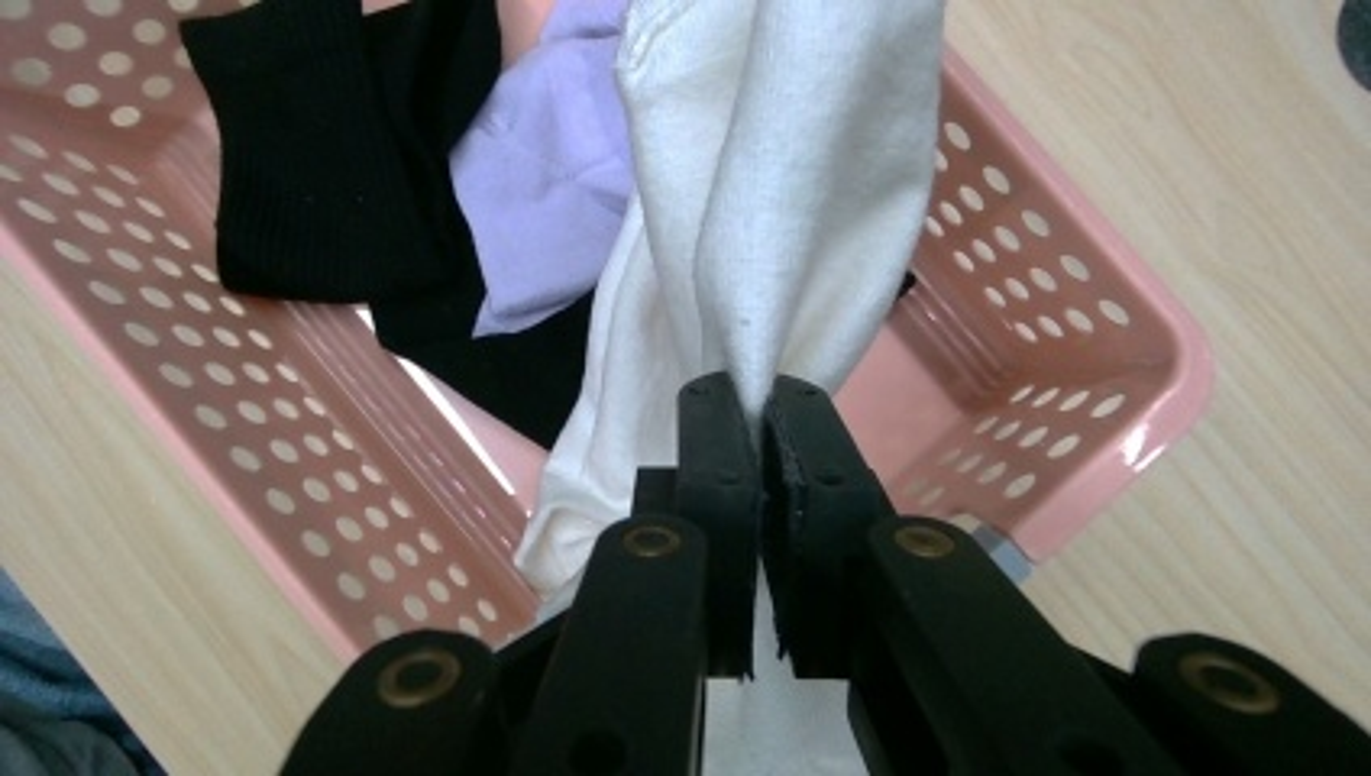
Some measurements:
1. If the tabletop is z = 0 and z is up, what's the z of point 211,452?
It's 7.8 cm up.
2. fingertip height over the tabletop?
The drop is 13.9 cm.
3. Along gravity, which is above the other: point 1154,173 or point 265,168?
It's point 265,168.
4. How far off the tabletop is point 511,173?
It's 1.8 cm up.
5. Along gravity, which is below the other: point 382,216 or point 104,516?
Point 104,516 is lower.
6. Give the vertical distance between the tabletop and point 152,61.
Its height is 3.0 cm.
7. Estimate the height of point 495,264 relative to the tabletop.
It's 1.7 cm up.
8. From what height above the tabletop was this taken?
The camera is at 25.1 cm.
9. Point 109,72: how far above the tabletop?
It's 3.8 cm up.
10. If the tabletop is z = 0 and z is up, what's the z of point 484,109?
Its height is 1.9 cm.
